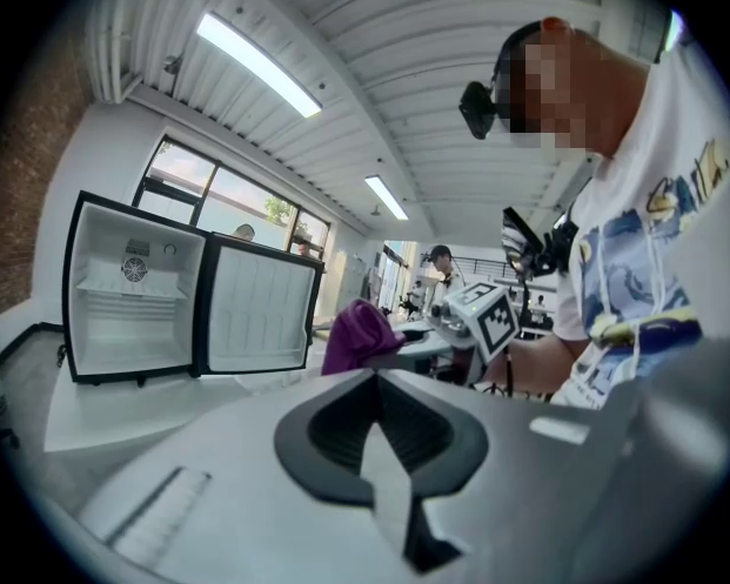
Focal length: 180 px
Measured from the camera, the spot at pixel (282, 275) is 0.54m away.
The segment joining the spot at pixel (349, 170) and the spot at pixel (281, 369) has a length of 2.67m.
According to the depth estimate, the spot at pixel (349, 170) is 2.27m from the camera.
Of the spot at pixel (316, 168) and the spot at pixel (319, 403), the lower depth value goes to the spot at pixel (319, 403).
